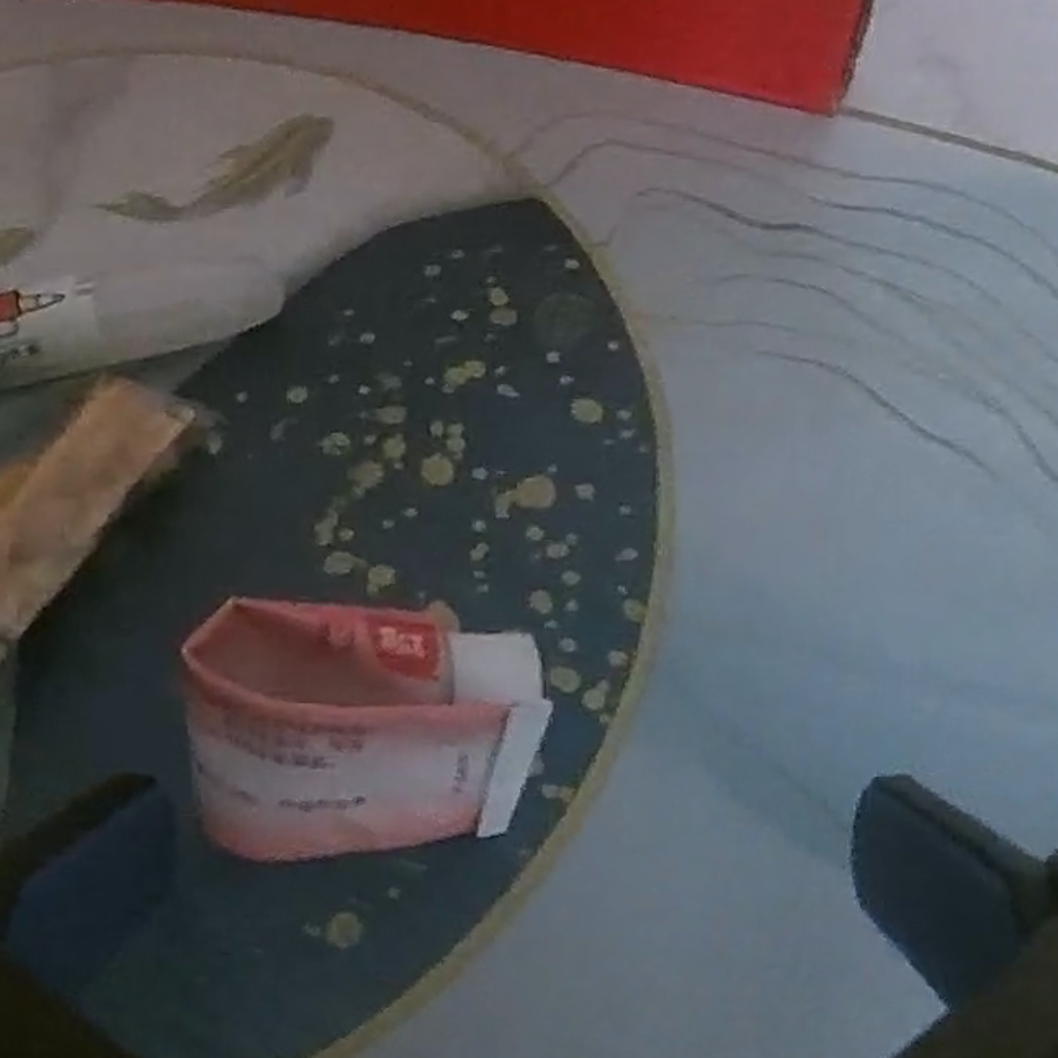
the small pink pouch located at column 342, row 730 width (real): 4.5 cm.
the small pink pouch located at column 342, row 730 distance to camera: 14.6 cm.
